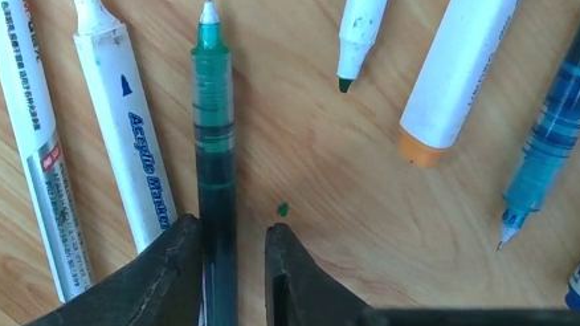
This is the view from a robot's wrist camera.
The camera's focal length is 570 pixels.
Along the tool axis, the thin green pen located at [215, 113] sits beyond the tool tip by 0.011 meters.
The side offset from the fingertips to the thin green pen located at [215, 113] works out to 0.003 meters to the left.
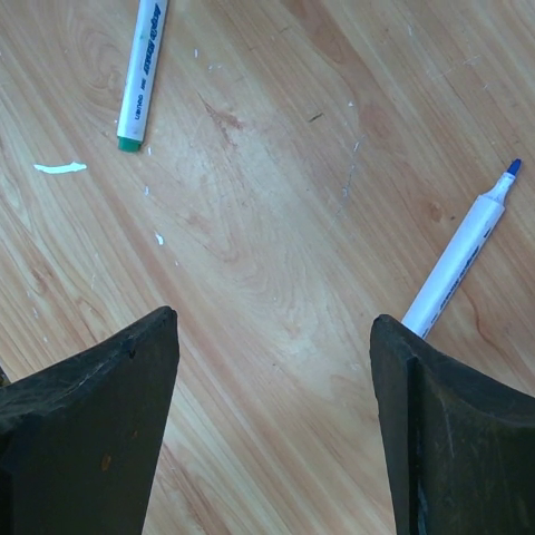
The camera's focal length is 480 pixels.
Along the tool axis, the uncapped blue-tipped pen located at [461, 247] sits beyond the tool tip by 0.060 meters.
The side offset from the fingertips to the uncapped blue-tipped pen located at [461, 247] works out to 0.081 meters to the right.
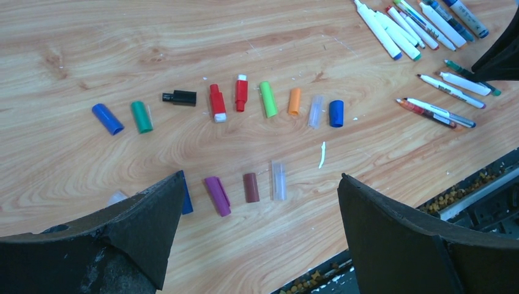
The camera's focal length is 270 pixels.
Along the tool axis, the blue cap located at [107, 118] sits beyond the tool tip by 0.096 meters.
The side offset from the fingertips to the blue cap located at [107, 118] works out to 0.145 meters to the left.
